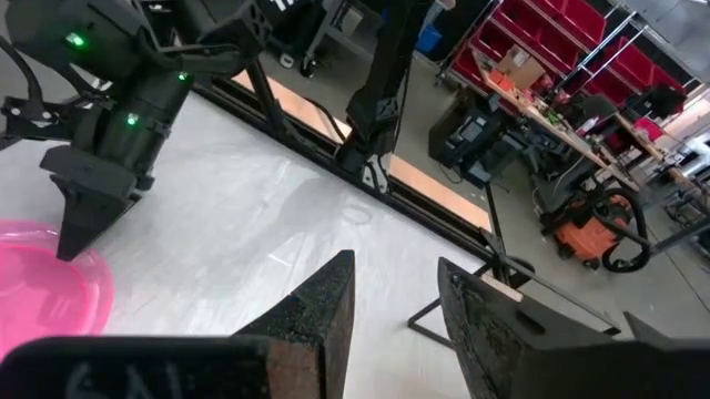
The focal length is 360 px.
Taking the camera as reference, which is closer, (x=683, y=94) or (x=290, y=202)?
(x=290, y=202)

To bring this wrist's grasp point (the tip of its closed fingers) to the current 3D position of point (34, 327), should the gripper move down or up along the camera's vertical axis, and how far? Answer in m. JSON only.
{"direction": "down", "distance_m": 0.083}

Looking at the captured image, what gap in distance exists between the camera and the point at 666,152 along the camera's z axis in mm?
2949

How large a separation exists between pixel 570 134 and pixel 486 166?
67.9 cm

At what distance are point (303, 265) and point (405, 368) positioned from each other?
18.4 cm

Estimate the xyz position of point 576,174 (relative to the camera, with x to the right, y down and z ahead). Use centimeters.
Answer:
(196.3, -23.7, 317.9)

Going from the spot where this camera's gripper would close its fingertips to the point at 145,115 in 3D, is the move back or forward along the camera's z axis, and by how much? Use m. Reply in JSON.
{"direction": "forward", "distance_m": 0.192}

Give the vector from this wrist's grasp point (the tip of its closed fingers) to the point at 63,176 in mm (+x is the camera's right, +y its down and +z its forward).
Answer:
(-225, -36, 150)

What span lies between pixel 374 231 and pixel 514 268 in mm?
299

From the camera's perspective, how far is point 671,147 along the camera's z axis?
2.993m

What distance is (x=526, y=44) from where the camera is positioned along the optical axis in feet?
11.344

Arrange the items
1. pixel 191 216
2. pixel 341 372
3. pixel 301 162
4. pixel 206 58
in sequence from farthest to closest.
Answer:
1. pixel 301 162
2. pixel 191 216
3. pixel 206 58
4. pixel 341 372

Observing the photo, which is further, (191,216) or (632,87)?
(632,87)

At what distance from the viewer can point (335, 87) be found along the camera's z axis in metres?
2.754

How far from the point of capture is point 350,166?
0.632 meters

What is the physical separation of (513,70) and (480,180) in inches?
35.10

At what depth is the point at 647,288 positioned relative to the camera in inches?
134.99

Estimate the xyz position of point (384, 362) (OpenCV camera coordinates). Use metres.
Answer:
(0.034, 0.199, 0.439)

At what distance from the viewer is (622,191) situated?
2704 millimetres

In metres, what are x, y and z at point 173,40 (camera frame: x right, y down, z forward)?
(-0.169, -0.149, 0.328)

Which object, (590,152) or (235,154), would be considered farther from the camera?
(590,152)

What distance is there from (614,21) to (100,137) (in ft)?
14.828

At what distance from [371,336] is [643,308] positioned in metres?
3.674

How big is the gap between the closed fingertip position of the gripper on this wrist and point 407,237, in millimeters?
529

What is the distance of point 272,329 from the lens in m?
0.061

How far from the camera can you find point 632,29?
347.8 cm

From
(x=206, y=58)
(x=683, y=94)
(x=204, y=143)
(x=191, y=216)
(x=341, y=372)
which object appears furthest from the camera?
(x=683, y=94)
